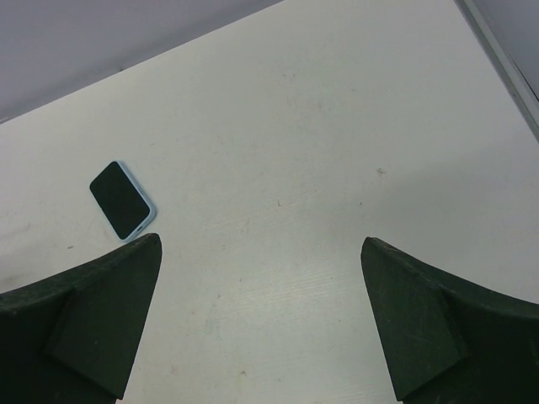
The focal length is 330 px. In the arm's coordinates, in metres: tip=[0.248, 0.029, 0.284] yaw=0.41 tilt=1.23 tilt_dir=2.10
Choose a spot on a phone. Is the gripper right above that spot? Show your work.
Phone: at (128, 208)
Spot straight below the gripper: (340, 291)
Offset right in the picture ≈ -0.329 m
Offset up in the picture ≈ 0.140 m
Picture right, in the arm's axes = (cos(yaw), sin(yaw)) = (cos(0.41), sin(0.41)) = (0.917, 0.399)
Picture up, in the arm's axes = (-sin(yaw), cos(yaw)) = (-0.399, 0.917)
Move = offset right × picture right + offset up × picture up = -0.329 × (0.917, 0.399) + 0.140 × (-0.399, 0.917) = (-0.358, -0.003) m
Target = tip + move = (0.248, 0.029) + (-0.358, -0.003) = (-0.110, 0.026) m
Length of the move = √((-0.358)² + (-0.003)²) = 0.358 m
Lined up (within 0.02 m)? 0.358 ≥ 0.02, so no
